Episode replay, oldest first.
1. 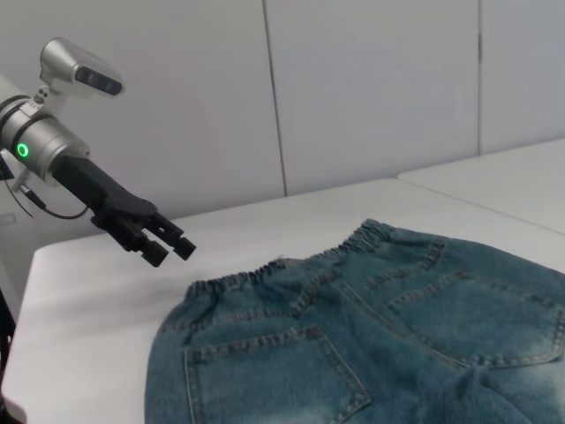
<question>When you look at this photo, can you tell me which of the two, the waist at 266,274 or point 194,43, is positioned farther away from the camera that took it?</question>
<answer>point 194,43</answer>
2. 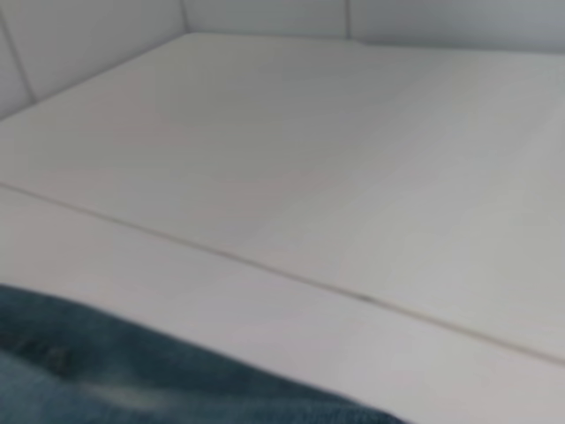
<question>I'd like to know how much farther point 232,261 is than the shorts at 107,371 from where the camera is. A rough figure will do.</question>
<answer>approx. 103 mm</answer>
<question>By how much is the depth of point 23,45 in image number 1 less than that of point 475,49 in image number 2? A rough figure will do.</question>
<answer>136 mm</answer>
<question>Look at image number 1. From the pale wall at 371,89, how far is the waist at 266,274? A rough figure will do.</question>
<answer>approx. 487 mm</answer>
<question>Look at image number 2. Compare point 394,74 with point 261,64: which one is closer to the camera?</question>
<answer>point 394,74</answer>
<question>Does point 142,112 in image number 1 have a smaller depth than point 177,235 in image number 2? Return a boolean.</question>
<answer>false</answer>
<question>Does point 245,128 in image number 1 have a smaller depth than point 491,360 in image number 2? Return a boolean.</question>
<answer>false</answer>
